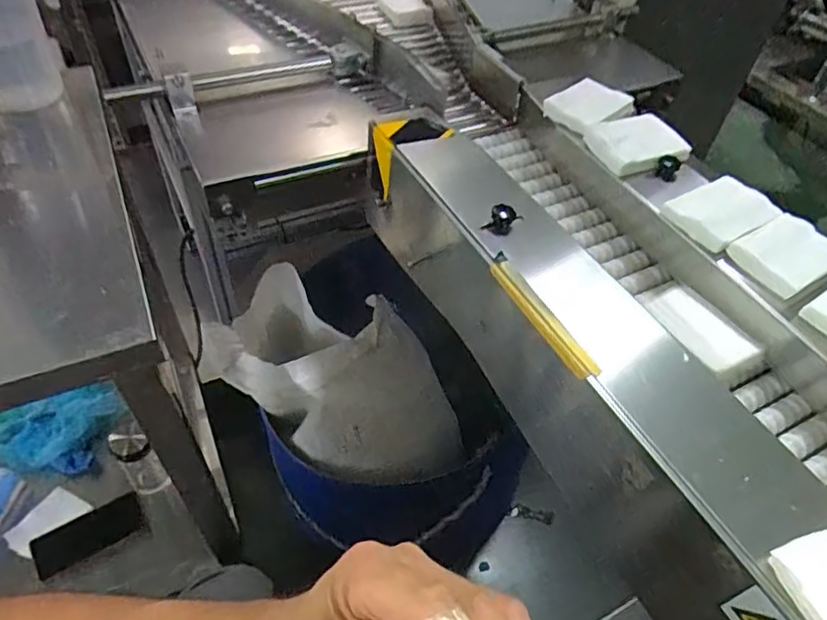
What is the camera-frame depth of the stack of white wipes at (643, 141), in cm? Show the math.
Edges: (583, 137), (691, 150)
Real span across the line of sight ≈ 12.6 cm
Span in the image = sqrt((691 - 583)^2 + (150 - 137)^2) = 109 px
Focal length ≈ 580 px
Distance from the camera = focal length * real span / span in the image = 580 * 12.6 / 109 = 67.0 cm
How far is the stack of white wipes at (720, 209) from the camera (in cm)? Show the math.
Edges: (660, 208), (781, 212)
Real span across the line of sight ≈ 12.5 cm
Span in the image = sqrt((781 - 660)^2 + (212 - 208)^2) = 121 px
Distance from the camera = focal length * real span / span in the image = 580 * 12.5 / 121 = 59.9 cm
